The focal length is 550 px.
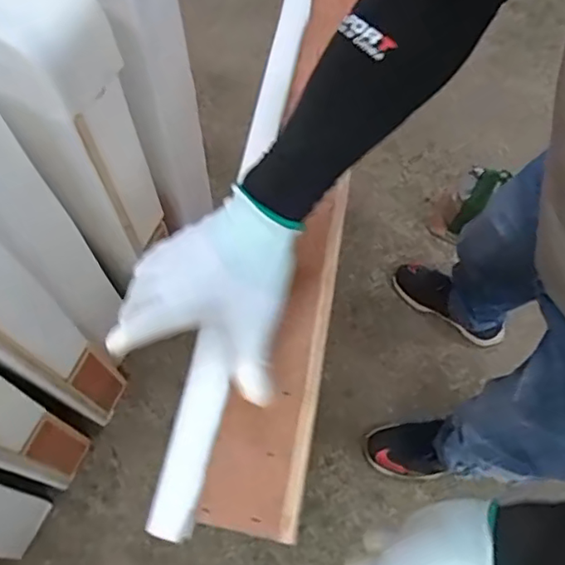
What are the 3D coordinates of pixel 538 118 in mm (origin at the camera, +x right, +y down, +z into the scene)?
(695, -459, 1523)

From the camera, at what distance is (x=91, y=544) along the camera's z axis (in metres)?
1.184

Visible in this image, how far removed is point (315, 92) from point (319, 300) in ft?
0.581

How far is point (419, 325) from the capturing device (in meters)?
1.357

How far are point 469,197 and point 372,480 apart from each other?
2.160 feet

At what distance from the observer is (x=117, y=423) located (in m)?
1.271

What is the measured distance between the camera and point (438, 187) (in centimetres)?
152.1

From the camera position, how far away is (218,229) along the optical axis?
16.56 inches

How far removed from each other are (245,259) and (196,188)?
0.739m

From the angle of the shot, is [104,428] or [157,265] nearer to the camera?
[157,265]

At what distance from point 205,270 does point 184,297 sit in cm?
2.5

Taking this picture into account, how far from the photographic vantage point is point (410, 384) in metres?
1.315

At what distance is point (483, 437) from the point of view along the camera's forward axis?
748 millimetres

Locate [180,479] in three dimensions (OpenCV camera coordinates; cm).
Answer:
(-7.7, 14.1, 42.1)

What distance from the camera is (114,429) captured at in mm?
1265

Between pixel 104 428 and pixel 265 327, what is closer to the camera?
pixel 265 327

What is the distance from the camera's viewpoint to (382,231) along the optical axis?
144.0 cm

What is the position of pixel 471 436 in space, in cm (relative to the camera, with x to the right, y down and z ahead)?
(24.8, 19.8, 78.4)

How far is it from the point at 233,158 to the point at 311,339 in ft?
3.735

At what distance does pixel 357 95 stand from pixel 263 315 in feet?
0.538
